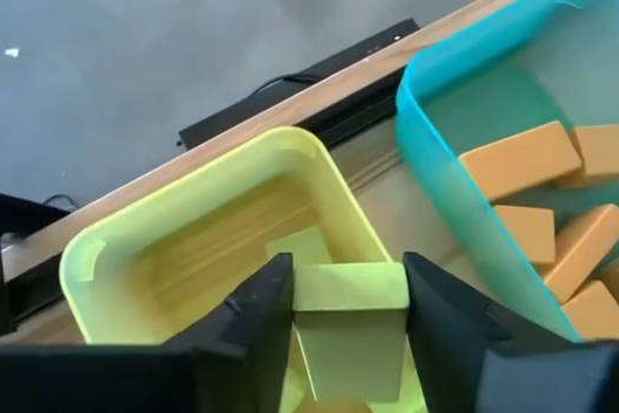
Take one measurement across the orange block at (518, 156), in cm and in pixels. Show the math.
Actual span ≈ 3.0 cm
Opposite edges: (511, 136), (529, 186)
Apparent span = √((529 - 511)² + (186 - 136)²) = 53 px
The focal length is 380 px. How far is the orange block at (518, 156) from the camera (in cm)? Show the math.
Depth = focal length · actual span / apparent span = 380 · 3.0 / 53 = 21.5 cm
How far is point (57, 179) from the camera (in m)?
1.085
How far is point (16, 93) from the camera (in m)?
1.137
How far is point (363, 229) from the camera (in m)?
0.167
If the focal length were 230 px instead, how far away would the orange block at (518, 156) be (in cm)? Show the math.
Depth = focal length · actual span / apparent span = 230 · 3.0 / 53 = 13.0 cm
